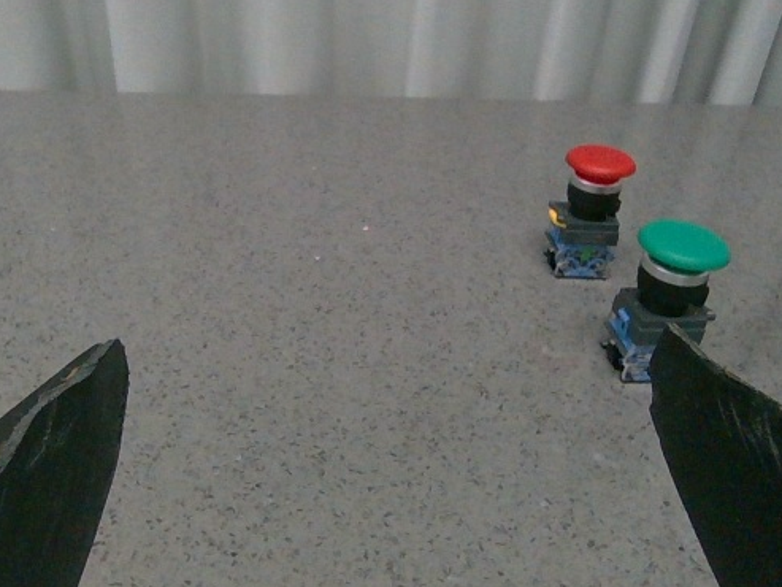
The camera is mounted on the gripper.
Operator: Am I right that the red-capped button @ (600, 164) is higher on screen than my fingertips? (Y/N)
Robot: Y.
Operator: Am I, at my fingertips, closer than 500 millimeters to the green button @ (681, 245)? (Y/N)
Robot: Y.
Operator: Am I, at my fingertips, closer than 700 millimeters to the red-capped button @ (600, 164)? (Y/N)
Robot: Y.
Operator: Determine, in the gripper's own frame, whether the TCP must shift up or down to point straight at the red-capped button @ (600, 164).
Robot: Down.
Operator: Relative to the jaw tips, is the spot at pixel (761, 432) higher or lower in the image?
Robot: Lower.
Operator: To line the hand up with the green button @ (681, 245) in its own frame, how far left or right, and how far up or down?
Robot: Right: 156 millimeters, down: 83 millimeters.
